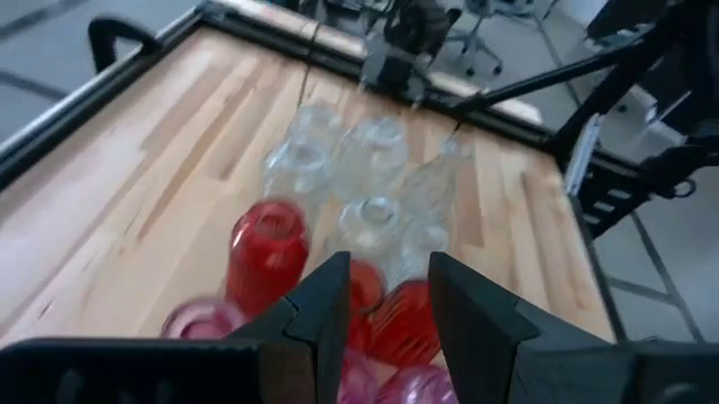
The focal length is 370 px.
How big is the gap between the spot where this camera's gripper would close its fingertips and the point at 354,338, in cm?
15.1

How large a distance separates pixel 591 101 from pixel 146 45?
0.769m

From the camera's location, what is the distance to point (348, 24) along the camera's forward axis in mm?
2656

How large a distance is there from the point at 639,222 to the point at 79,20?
3584 mm

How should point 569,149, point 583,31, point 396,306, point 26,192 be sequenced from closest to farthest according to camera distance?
point 396,306 → point 26,192 → point 569,149 → point 583,31

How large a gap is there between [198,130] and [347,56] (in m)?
0.368

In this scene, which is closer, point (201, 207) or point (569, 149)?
point (201, 207)

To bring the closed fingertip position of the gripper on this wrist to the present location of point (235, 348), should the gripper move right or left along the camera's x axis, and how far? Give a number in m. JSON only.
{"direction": "left", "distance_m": 0.022}

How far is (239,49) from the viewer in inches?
25.51

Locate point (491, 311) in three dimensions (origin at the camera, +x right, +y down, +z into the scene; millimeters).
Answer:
(25, 20, 69)

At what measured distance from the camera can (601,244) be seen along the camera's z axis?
2.093 meters

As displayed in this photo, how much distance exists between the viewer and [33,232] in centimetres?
34.2

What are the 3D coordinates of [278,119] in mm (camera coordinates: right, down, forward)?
(-128, -131, 556)

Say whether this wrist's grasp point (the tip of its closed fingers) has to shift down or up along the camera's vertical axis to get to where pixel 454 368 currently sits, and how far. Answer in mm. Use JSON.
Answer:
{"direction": "down", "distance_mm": 20}

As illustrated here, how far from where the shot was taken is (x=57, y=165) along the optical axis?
1.294ft

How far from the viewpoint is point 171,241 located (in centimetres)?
37.8

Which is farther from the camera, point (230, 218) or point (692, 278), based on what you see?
point (692, 278)

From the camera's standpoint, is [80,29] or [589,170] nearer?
[589,170]

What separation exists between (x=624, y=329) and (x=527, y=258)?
0.505 ft

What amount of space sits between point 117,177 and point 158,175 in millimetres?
42

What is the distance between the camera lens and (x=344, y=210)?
306mm

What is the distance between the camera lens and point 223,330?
161 millimetres

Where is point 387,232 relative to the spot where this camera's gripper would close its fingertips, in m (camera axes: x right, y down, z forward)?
(0.010, 0.003, 0.184)

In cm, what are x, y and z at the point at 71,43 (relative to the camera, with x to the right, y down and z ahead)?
(-149.5, -83.4, 185.0)

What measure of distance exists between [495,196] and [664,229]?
2.541 metres

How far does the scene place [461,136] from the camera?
685 mm

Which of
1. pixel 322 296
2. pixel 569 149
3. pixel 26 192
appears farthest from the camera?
pixel 569 149
